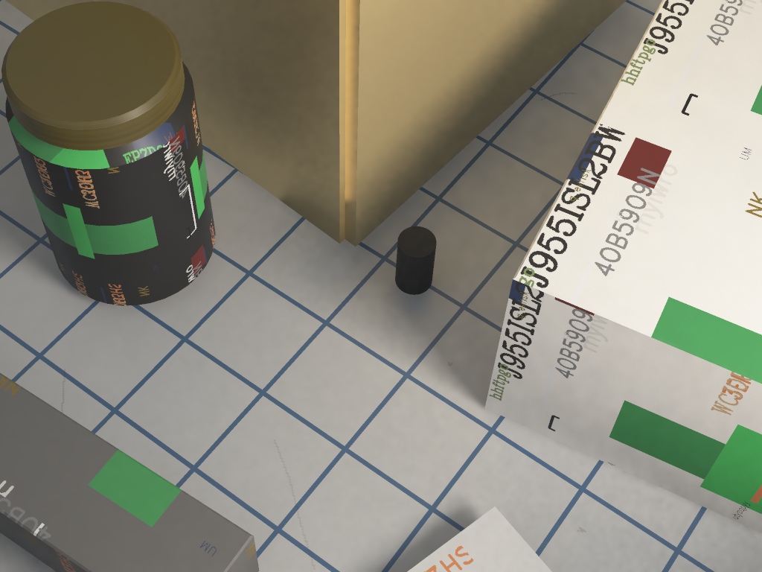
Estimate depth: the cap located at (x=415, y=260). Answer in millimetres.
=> 487 mm
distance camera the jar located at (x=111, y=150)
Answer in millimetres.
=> 420 mm
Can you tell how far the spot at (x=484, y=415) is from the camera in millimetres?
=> 477 mm
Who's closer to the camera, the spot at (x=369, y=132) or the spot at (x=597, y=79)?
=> the spot at (x=369, y=132)
